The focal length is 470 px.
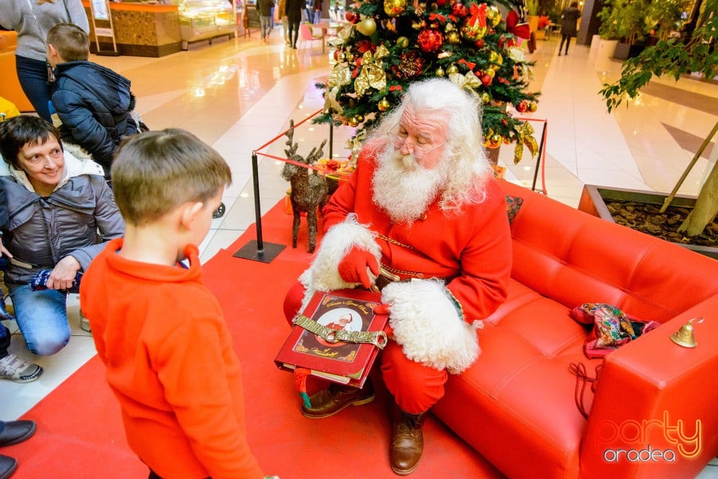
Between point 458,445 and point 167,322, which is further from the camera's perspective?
point 458,445

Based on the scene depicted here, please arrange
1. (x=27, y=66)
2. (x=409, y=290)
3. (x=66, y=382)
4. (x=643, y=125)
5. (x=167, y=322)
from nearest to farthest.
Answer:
1. (x=167, y=322)
2. (x=409, y=290)
3. (x=66, y=382)
4. (x=27, y=66)
5. (x=643, y=125)

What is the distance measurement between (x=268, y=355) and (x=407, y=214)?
3.71 ft

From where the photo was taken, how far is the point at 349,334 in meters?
1.78

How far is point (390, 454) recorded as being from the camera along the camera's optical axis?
6.43 ft

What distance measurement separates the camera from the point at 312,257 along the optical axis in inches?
136

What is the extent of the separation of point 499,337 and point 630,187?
400 centimetres

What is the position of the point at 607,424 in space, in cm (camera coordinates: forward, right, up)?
(150, 79, -59)

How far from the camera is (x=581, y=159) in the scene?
5902mm

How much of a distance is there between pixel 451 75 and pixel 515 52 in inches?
23.6

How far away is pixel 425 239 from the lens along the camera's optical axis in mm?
2020

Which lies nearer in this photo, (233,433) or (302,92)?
(233,433)

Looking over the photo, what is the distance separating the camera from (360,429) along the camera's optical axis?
211 cm

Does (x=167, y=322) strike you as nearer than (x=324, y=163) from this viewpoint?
Yes

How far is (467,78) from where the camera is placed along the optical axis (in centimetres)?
277

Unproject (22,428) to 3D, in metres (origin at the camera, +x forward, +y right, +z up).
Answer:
(1.97, -1.41, -0.79)

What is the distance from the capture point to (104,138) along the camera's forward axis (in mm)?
2984

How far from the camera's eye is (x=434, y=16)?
2.79 m

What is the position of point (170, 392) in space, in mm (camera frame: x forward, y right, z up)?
(990, -396, -321)

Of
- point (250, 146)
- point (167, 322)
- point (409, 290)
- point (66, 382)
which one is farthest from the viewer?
point (250, 146)

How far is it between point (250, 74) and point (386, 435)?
954 cm

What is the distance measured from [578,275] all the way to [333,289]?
4.02 feet

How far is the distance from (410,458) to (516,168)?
435 cm
